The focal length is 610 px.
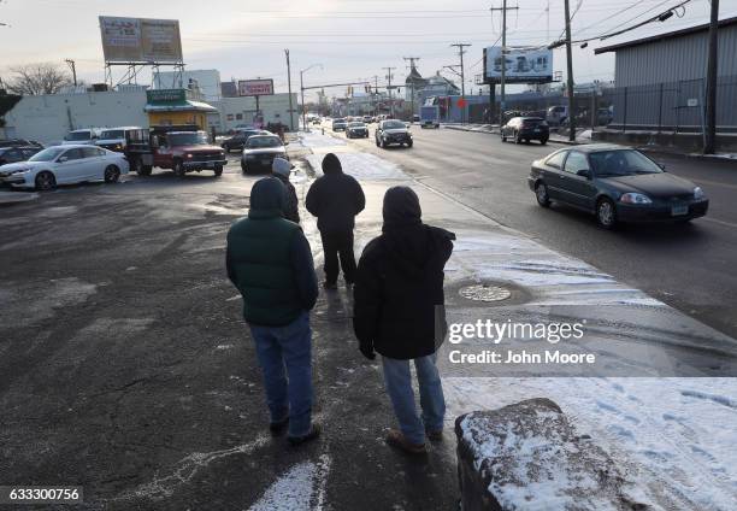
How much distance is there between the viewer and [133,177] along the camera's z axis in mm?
26828

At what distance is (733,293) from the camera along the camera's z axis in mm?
7305

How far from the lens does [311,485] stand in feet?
12.7

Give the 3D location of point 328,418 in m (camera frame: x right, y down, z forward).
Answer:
(-0.31, 1.26, 4.71)

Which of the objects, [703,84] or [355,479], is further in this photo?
[703,84]

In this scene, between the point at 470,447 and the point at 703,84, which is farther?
the point at 703,84

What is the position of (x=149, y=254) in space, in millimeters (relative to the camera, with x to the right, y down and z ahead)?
(-3944, -11, 10961)

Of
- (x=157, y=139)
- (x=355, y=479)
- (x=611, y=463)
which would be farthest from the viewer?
(x=157, y=139)

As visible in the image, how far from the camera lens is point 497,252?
32.3 feet

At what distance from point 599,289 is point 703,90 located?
24.7m

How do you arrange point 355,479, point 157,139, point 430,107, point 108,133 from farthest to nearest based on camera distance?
point 430,107, point 108,133, point 157,139, point 355,479

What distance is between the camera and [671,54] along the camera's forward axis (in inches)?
1230

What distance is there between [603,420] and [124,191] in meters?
20.4

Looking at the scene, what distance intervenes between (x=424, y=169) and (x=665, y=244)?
14.3m

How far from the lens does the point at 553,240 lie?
35.3 feet

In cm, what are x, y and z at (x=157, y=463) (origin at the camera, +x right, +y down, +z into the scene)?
(-145, 143, 417)

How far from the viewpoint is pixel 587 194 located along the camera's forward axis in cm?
1184

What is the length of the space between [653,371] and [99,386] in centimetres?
487

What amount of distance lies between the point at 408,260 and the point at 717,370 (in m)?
3.23

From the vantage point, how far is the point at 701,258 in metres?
8.93

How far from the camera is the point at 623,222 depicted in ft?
36.6

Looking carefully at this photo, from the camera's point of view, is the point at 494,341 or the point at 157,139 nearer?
the point at 494,341

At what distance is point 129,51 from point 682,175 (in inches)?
1982
